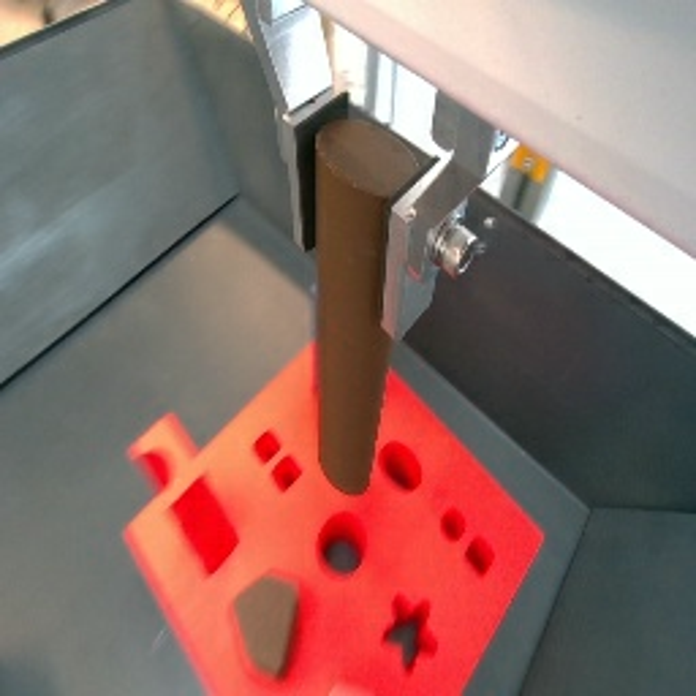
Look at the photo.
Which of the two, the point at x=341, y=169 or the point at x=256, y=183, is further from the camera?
point at x=256, y=183
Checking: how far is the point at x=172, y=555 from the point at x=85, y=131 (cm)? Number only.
37.0
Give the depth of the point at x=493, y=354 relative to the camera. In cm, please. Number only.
40.4
